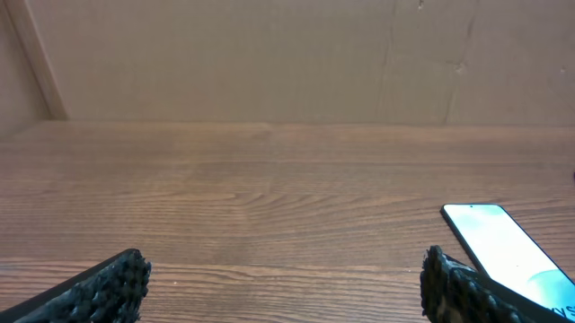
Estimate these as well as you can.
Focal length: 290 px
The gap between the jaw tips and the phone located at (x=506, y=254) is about 31cm.
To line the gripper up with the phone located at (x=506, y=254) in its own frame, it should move 23cm right and 15cm down.
